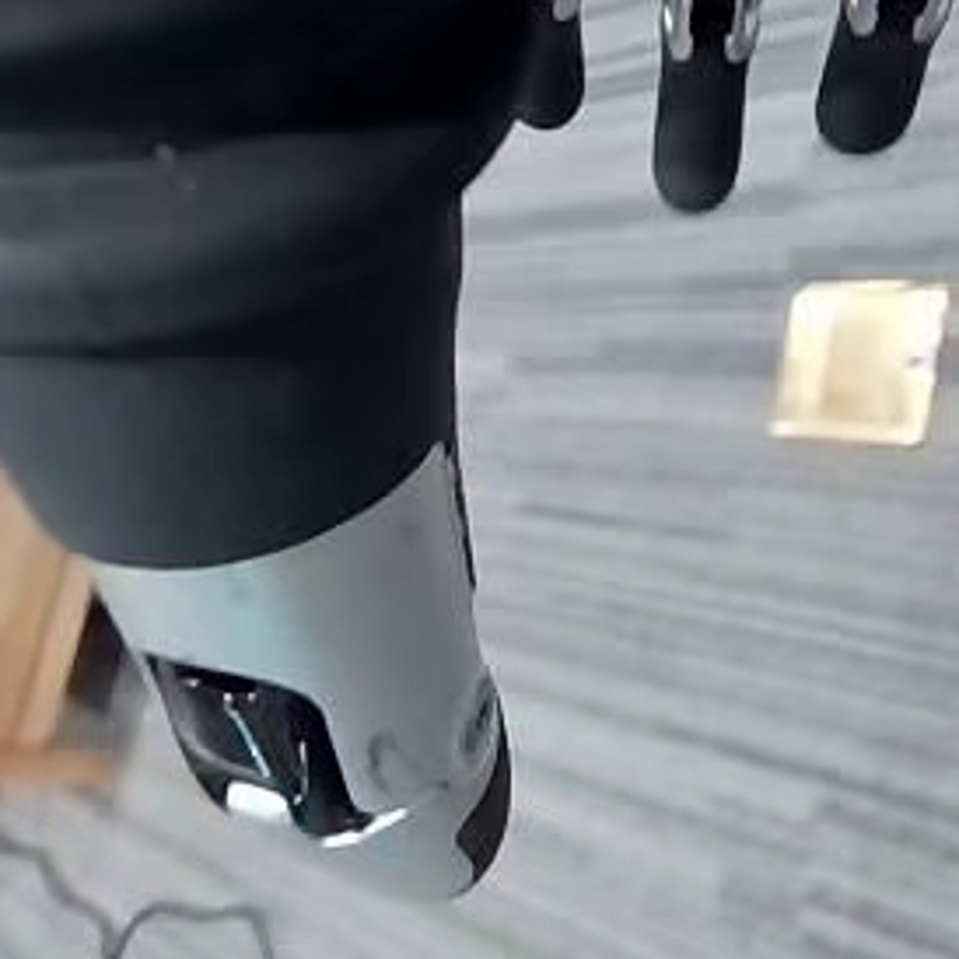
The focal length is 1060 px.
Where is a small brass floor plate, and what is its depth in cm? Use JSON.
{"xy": [862, 337], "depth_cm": 71.0}
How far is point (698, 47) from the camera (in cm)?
16.0
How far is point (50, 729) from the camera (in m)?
1.129
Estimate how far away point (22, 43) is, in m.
0.043
